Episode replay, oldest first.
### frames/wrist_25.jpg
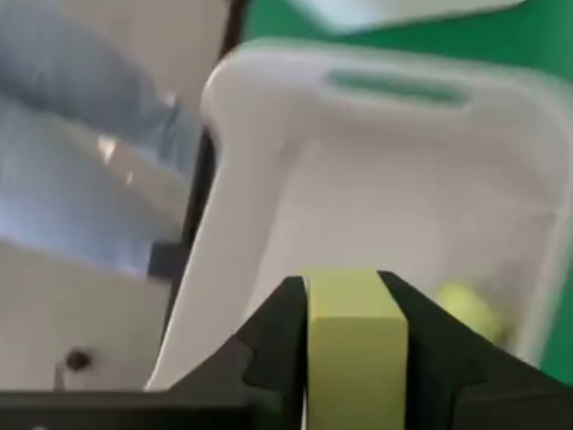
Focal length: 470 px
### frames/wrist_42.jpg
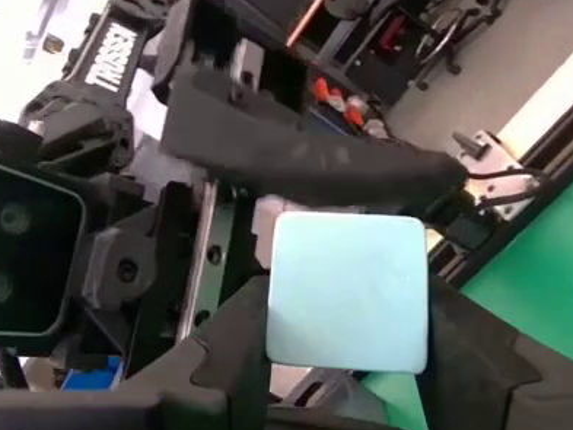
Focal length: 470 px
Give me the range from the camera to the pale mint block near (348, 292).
The camera is 90 mm from the pale mint block near (348, 292).
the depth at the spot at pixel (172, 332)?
The spot at pixel (172, 332) sits about 141 mm away.
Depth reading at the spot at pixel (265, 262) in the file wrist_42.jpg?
151 mm from the camera.
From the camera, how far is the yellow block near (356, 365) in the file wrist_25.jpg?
It's 70 mm away.
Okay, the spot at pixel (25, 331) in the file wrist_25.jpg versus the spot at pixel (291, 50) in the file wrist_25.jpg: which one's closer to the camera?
The spot at pixel (291, 50) in the file wrist_25.jpg is in front.
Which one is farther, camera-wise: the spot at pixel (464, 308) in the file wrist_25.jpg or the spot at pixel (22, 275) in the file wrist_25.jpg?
The spot at pixel (22, 275) in the file wrist_25.jpg is further away.
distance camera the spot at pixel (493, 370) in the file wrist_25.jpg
Roughly 63 mm from the viewpoint.
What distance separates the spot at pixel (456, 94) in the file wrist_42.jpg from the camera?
I'd estimate 2753 mm.
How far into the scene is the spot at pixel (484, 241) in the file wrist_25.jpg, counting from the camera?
It's about 209 mm away.
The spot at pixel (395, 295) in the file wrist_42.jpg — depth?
Estimated at 89 mm.
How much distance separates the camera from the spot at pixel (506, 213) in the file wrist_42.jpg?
The spot at pixel (506, 213) in the file wrist_42.jpg sits about 508 mm away.
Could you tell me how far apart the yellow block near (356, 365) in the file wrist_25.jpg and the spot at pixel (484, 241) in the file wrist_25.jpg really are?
approx 159 mm
